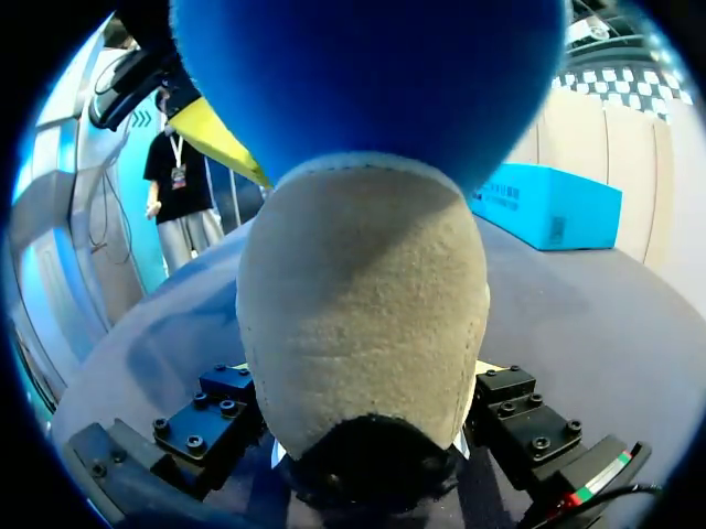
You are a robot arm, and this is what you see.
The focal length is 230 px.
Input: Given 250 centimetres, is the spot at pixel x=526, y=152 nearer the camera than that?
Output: yep
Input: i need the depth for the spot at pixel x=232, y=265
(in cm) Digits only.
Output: 32.4
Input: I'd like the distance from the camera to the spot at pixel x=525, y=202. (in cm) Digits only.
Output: 33.1
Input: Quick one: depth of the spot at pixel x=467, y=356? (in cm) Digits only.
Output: 5.5
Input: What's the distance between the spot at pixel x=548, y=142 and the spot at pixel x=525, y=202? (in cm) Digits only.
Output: 208.2
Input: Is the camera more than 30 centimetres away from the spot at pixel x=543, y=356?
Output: nope
